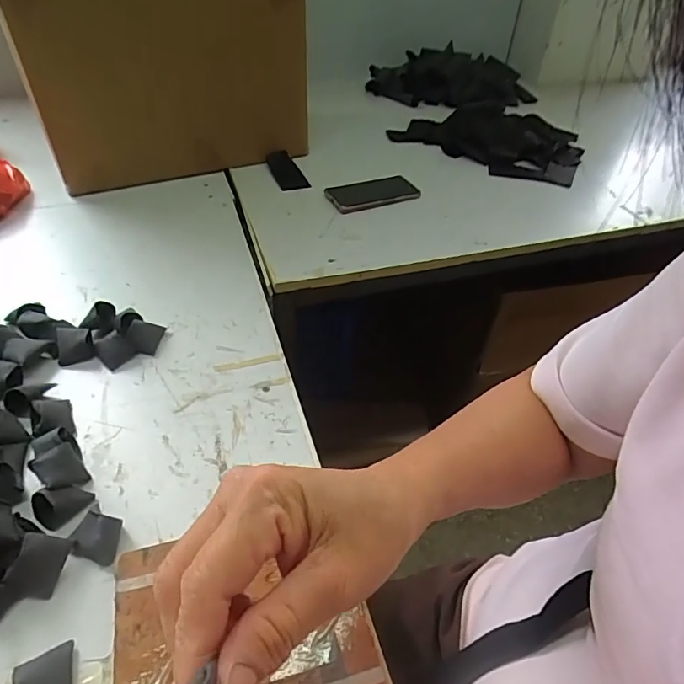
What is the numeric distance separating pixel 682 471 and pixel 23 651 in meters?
0.442

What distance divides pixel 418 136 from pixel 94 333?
2.671 ft

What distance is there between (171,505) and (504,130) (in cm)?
104.4

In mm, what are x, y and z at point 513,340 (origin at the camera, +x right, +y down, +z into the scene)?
(356, -3, 1005)

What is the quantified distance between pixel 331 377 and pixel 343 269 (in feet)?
1.834

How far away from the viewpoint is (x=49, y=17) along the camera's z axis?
722 mm

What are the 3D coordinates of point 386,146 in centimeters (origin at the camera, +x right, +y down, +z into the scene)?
(9.5, -41.8, 103.8)

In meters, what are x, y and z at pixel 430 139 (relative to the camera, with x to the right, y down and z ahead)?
(0.194, -0.446, 1.066)

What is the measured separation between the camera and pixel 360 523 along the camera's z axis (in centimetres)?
18.8

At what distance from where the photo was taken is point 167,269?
68.8 centimetres

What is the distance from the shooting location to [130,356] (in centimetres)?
56.4

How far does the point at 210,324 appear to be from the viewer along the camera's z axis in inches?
24.17

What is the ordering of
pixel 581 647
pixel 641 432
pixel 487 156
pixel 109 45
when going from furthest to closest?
pixel 487 156, pixel 109 45, pixel 581 647, pixel 641 432

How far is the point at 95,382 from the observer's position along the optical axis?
540 mm

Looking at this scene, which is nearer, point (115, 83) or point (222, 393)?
point (222, 393)

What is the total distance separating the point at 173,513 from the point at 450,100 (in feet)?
3.853

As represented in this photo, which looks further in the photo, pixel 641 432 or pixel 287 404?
pixel 287 404

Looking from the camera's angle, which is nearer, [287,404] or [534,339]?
[287,404]

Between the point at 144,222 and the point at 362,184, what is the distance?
38.4 cm

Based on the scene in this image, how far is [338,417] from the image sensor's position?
125.2 centimetres

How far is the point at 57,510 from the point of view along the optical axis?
414mm

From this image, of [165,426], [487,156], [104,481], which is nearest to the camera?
[104,481]

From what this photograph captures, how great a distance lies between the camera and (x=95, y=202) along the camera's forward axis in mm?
815
